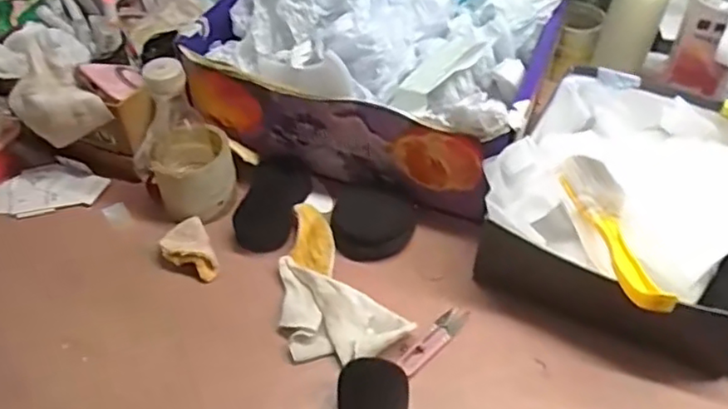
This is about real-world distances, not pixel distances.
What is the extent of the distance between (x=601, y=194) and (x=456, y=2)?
1.001 feet

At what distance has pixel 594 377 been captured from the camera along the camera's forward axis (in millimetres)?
613

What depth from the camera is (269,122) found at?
0.753m

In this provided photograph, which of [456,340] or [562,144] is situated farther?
[562,144]

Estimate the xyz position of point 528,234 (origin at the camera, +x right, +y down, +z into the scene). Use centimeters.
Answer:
(16.0, 2.9, 62.4)

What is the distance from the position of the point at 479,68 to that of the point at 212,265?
37.1cm

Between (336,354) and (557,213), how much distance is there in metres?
0.281

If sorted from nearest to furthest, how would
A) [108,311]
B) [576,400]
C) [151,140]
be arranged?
1. [576,400]
2. [108,311]
3. [151,140]

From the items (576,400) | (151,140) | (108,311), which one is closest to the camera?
(576,400)

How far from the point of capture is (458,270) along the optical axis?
0.689 meters

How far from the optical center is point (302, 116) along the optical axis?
0.730m

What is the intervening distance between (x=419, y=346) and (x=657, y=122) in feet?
1.377

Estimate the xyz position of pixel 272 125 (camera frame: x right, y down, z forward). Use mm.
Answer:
(-108, -93, 755)

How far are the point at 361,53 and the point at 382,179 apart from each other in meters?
0.150

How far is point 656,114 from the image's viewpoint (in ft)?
2.583

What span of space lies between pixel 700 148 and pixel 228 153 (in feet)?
1.788

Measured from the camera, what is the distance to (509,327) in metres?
0.647

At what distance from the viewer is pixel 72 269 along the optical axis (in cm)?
70.4

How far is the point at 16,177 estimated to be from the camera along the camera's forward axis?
0.760 meters

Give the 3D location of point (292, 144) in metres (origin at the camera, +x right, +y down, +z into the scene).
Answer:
(-0.086, -0.072, 0.772)

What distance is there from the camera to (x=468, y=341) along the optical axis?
0.640 meters

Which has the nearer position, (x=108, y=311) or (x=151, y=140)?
(x=108, y=311)
